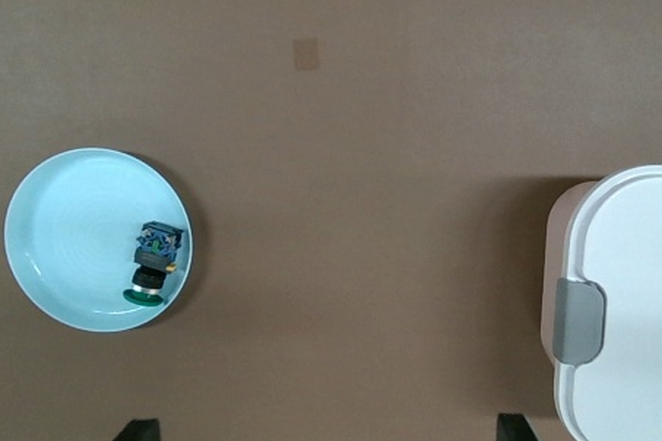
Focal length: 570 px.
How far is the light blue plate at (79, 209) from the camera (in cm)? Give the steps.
Real size ≈ 18.3 cm
Edges: (5, 240), (190, 240)
Size in the image = 190 - 5 = 185 px
Depth = focal length × real size / size in the image = 570 × 18.3 / 185 = 56.4 cm
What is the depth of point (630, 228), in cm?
41.8
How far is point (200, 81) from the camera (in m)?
0.554
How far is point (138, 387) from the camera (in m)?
0.597
